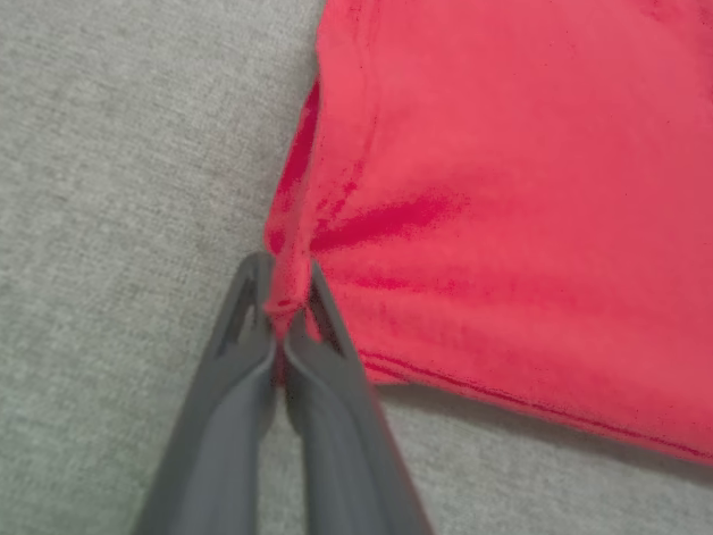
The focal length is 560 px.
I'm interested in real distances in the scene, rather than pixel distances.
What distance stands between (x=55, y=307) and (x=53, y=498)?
0.034m

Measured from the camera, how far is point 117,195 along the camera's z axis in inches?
4.57

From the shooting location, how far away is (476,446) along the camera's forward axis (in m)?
0.120

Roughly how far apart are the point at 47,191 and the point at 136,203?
19 mm

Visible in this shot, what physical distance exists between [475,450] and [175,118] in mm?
102

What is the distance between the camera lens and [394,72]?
17.6cm

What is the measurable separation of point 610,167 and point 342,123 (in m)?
0.104

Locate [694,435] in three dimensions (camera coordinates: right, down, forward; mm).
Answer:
(80, 40, 142)

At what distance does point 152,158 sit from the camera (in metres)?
0.124

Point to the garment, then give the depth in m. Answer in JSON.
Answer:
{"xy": [589, 205], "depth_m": 0.179}

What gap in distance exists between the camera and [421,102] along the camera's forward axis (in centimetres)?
17.3

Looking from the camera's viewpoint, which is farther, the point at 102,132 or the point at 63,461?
the point at 102,132

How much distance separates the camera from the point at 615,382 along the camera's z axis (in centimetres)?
14.0

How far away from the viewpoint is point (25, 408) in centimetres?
9.0

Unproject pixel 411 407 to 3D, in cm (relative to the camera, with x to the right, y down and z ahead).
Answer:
(1.1, 2.9, 11.9)

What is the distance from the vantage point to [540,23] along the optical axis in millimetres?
229

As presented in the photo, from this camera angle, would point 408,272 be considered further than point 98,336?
Yes

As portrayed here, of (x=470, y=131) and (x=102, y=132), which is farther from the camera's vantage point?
(x=470, y=131)
